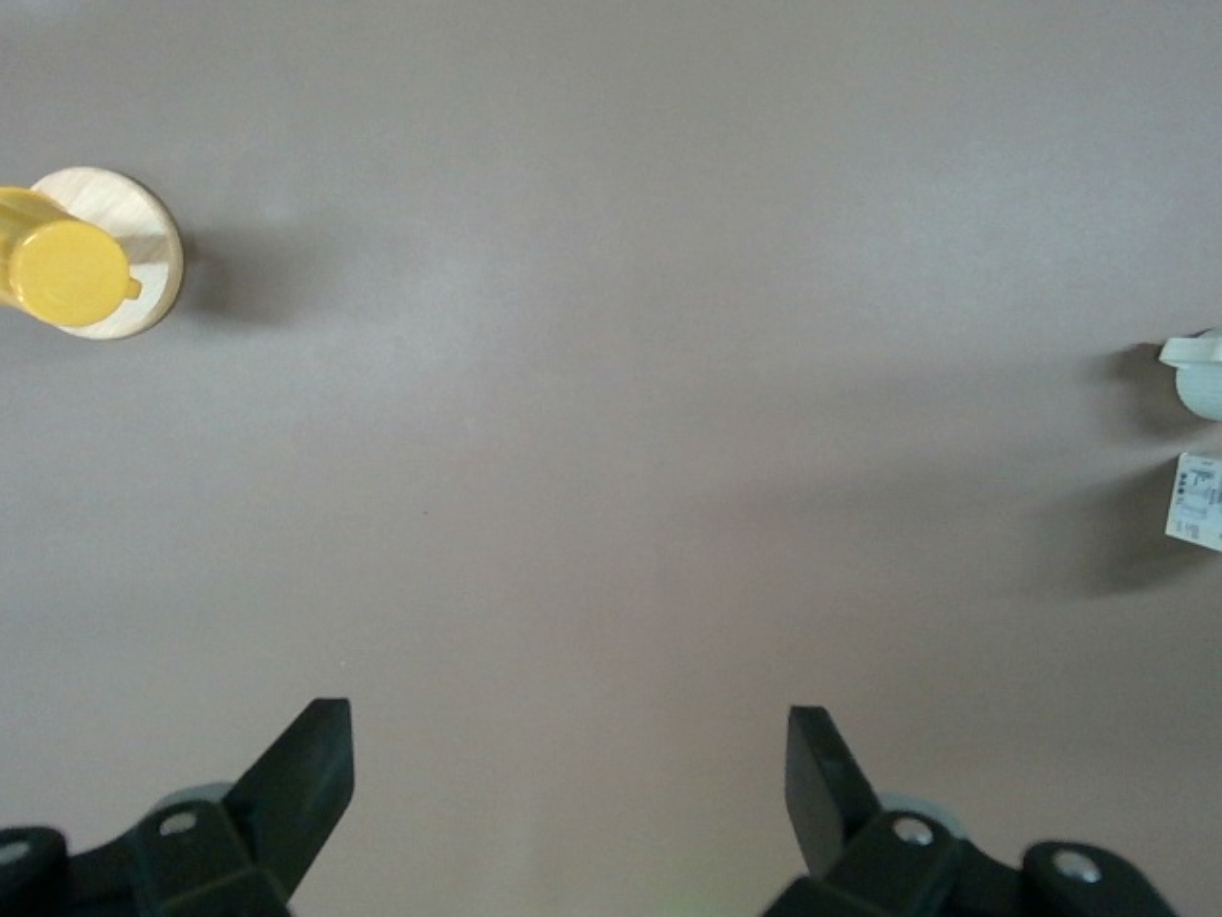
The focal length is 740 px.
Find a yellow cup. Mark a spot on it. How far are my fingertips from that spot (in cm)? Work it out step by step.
Where the fingertips would meet: at (570, 746), depth ≈ 16.4 cm
Yellow cup: at (65, 272), depth ≈ 44.4 cm
Ahead = object depth − fingertip depth = 44.4 − 16.4 = 28.0 cm
Right of the fingertips ≈ -32.3 cm
Down from the fingertips ≈ -18.0 cm
Straight-line distance = √(ahead² + right² + down²) = √(28.0² + (-32.3)² + (-18.0)²) = 46.4 cm
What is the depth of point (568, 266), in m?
0.588
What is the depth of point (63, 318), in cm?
45.1
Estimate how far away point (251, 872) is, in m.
0.089
